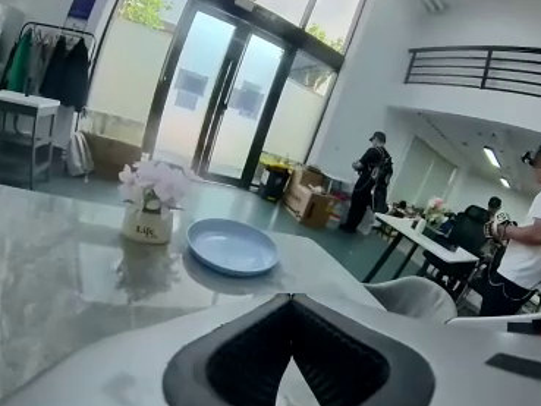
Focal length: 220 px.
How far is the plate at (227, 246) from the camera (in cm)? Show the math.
Physical size ≈ 24.4 cm
Edges: (188, 233), (276, 263)
Size in the image = √((276 - 188)² + (263 - 233)²) = 93 px
Depth = focal length × physical size / size in the image = 220 × 24.4 / 93 = 57.7 cm
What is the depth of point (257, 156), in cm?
343.0
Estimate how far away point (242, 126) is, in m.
3.21
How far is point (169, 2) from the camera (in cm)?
218.3
